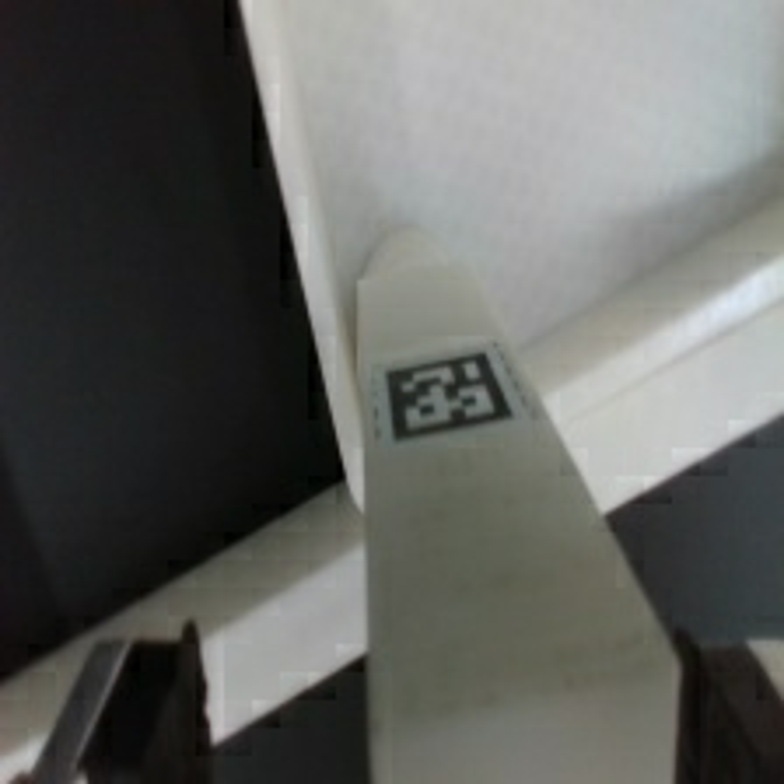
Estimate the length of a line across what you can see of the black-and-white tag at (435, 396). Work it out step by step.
Real size ≈ 1.9 cm
Opposite edges: (391, 405), (497, 384)
Size in the image = √((497 - 391)² + (405 - 384)²) = 108 px
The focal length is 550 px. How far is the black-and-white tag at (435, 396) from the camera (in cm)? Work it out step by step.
Depth = focal length × real size / size in the image = 550 × 1.9 / 108 = 9.7 cm
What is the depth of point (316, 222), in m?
0.148
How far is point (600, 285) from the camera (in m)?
0.183
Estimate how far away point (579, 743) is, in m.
0.056
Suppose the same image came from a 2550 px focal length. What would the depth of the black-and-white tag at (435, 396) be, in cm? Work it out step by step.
Depth = focal length × real size / size in the image = 2550 × 1.9 / 108 = 44.9 cm
